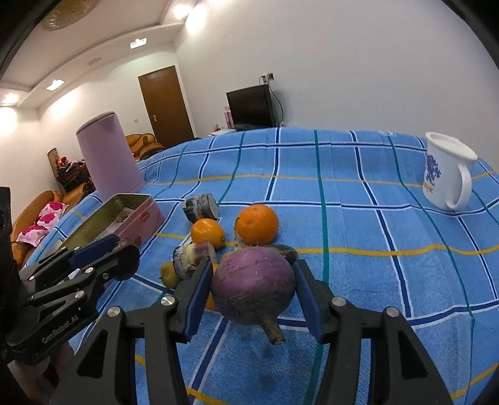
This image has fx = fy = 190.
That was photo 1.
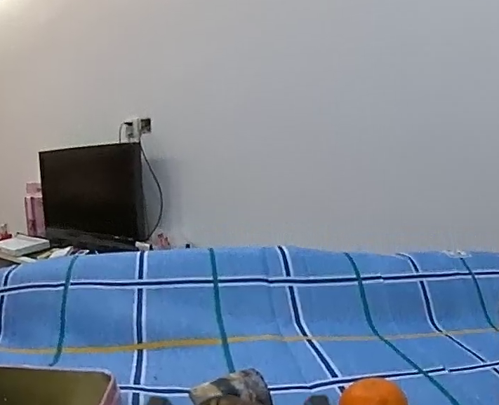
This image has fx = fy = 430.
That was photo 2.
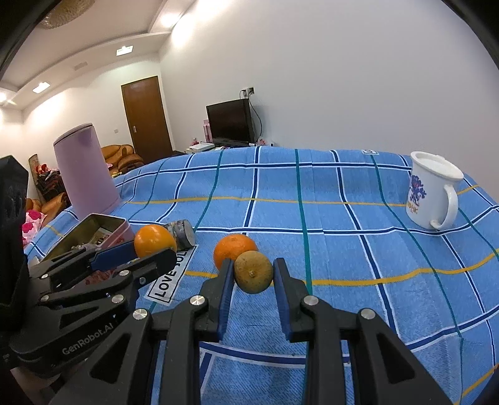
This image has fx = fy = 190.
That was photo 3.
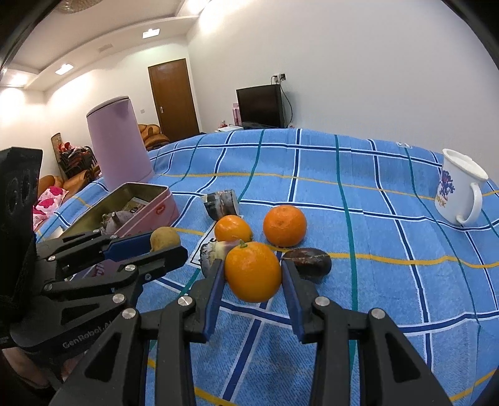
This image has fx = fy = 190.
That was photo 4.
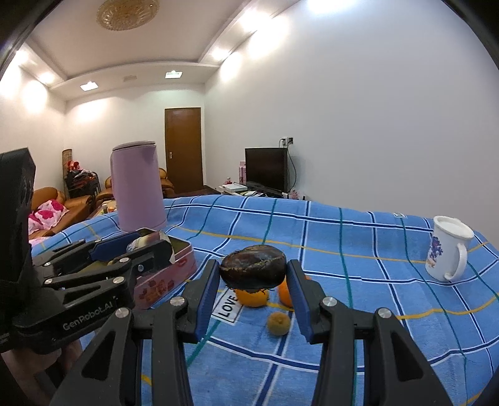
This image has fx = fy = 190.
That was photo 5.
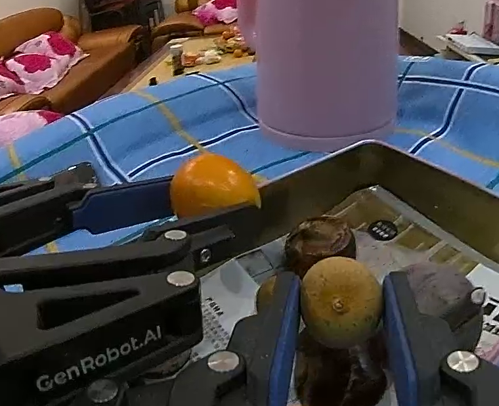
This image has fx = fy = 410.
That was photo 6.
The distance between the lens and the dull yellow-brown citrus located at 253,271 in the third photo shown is 10.9 centimeters.
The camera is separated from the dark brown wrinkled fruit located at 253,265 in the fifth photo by 10.6 centimeters.
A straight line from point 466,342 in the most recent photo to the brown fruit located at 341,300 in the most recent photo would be 6.7 centimeters long.
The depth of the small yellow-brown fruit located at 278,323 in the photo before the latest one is 17.3 centimeters.
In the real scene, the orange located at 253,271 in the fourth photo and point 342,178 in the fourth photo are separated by 27.2 centimeters, point to point.
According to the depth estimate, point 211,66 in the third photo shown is 180.7 centimeters from the camera.
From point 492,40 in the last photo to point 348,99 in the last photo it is 222.9 centimeters.
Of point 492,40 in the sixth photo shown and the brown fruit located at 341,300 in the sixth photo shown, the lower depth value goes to the brown fruit located at 341,300 in the sixth photo shown.
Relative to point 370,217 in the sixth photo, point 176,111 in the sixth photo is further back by 14.3 centimeters.
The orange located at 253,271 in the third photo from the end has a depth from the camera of 10.6 centimeters.
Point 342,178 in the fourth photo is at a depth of 30.6 centimeters.
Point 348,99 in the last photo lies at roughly 32.4 centimeters from the camera.
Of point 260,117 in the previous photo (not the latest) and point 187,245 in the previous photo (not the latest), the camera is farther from point 260,117 in the previous photo (not the latest).
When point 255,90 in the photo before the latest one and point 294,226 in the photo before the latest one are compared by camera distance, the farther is point 255,90 in the photo before the latest one.
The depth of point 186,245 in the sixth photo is 12.1 centimeters.
